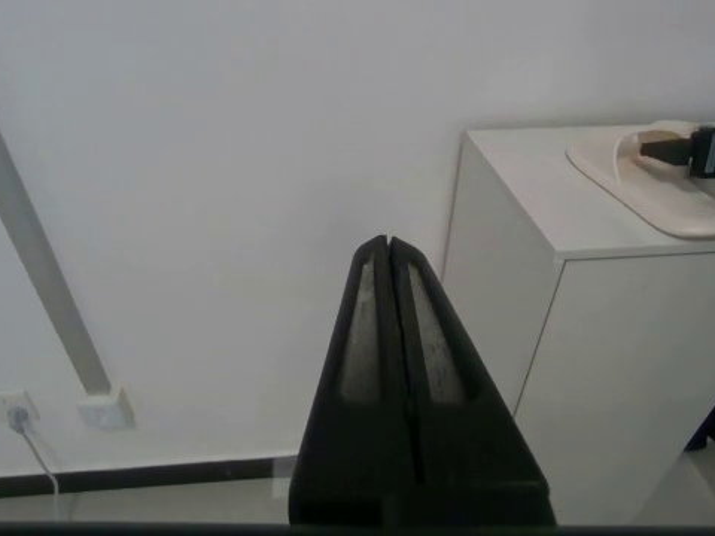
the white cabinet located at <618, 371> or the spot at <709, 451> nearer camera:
the white cabinet located at <618, 371>
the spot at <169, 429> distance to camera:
79.6 centimetres
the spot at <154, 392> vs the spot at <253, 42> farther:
the spot at <154, 392>
